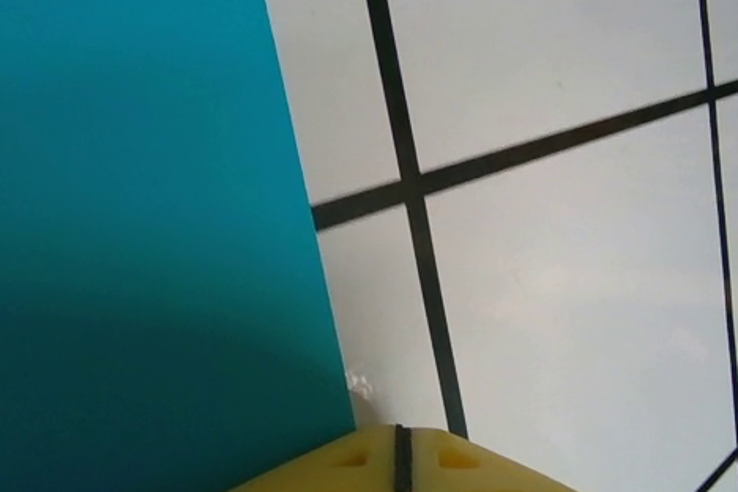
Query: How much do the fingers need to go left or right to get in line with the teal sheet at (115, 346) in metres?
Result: left by 0.03 metres
